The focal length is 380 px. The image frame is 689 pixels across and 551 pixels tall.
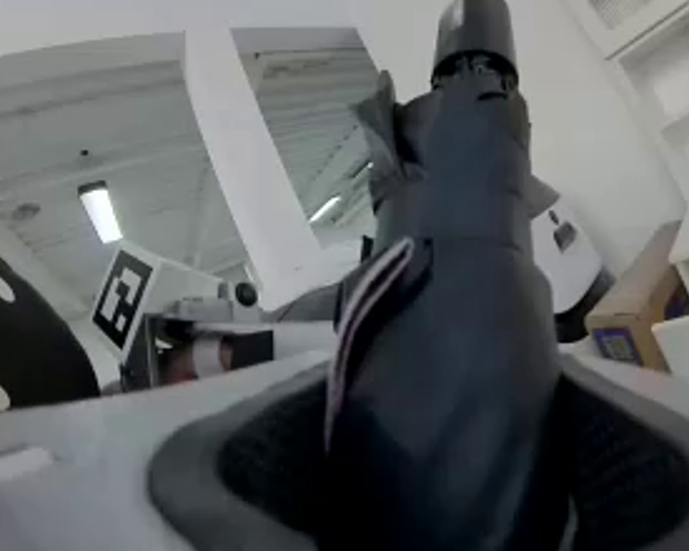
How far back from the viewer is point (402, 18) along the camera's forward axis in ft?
5.49

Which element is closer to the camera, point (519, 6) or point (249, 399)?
point (249, 399)

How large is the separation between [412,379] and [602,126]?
4.826 feet

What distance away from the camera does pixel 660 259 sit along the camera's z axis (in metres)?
0.84

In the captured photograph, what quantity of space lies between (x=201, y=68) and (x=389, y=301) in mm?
1827

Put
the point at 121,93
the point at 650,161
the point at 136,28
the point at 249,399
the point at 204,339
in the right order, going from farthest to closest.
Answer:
1. the point at 121,93
2. the point at 136,28
3. the point at 650,161
4. the point at 204,339
5. the point at 249,399

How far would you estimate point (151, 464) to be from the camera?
6.6 cm

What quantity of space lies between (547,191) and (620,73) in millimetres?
482

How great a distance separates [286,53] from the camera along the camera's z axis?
2.04 meters

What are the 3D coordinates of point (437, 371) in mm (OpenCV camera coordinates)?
(22, 25, 95)

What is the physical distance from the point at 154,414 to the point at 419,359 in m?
0.06

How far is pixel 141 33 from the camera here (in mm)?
1450

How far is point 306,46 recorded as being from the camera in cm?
199.7

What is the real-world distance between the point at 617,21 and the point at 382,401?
1.35m

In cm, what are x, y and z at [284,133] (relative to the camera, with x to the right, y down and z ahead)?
(-64.6, -137.0, 368.0)

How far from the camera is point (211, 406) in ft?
0.29

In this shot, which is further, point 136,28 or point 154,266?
point 136,28

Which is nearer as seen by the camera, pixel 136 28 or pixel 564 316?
pixel 564 316

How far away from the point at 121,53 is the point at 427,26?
146.4 cm

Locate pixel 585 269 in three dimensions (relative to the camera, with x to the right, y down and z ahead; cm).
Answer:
(78.4, 1.5, 110.6)

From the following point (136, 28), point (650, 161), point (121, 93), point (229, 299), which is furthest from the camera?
point (121, 93)

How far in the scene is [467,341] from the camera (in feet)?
0.31

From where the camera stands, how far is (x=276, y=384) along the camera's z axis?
0.10m
